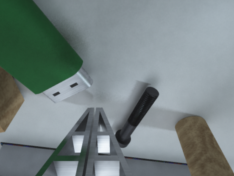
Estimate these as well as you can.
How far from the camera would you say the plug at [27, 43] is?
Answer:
0.06 m
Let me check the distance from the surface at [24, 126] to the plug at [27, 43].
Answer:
0.08 m
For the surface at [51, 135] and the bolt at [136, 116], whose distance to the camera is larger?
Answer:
the surface at [51, 135]
